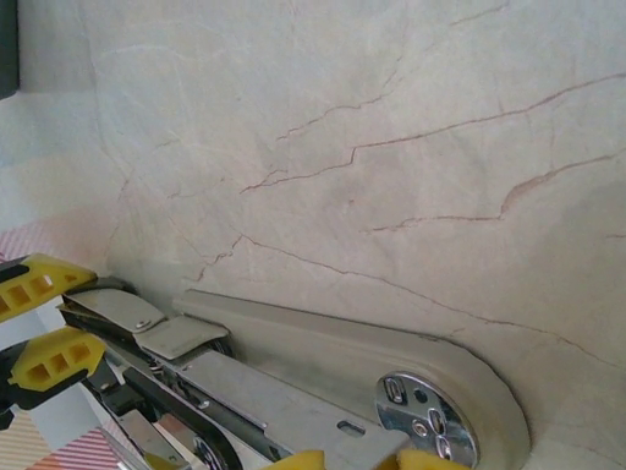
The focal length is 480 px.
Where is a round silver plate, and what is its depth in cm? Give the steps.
Position in the image: (412, 406)
Endpoints: (377, 386), (477, 449)
Size in the image = sqrt((477 - 377)^2 + (449 - 386)^2) = 118 px
True size ≈ 2.6 cm
Depth = focal length * true size / size in the image = 480 * 2.6 / 118 = 10.6 cm
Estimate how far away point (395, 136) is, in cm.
8.9
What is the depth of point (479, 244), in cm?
8.6
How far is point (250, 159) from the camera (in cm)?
12.7
